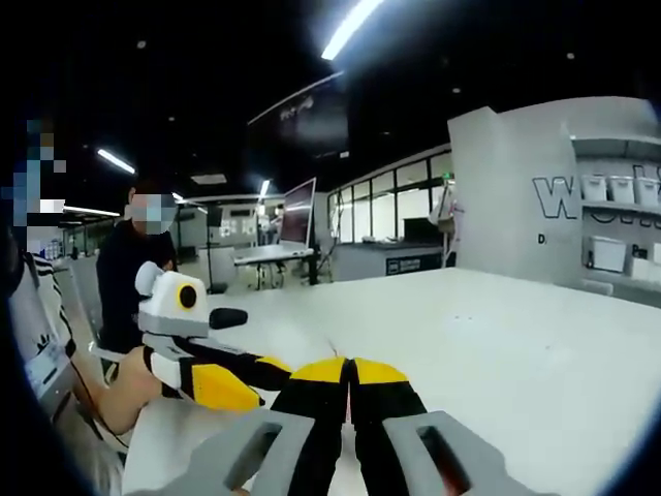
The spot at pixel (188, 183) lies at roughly 4.36 meters from the camera.
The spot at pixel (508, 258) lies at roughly 2.28 meters from the camera.
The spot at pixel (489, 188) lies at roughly 2.42 meters from the camera.
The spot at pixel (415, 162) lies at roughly 4.46 meters from the camera.
